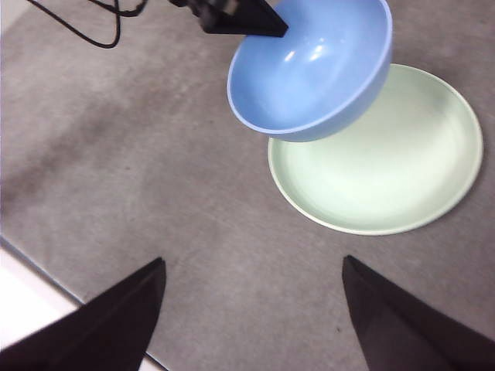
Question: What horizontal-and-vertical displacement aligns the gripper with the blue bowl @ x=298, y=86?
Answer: Adjust 4.2 centimeters right and 3.8 centimeters up.

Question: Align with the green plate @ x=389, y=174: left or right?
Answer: Easy: right.

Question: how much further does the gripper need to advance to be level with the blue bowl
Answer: The blue bowl is 24.3 centimeters ahead.

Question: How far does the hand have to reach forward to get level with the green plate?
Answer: Approx. 22.1 centimeters.

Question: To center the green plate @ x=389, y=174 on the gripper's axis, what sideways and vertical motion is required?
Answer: It's 13.3 centimeters right and 4.3 centimeters down in the gripper's frame.

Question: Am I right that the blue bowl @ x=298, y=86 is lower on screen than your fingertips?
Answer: No.

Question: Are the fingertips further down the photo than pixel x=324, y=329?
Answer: No.

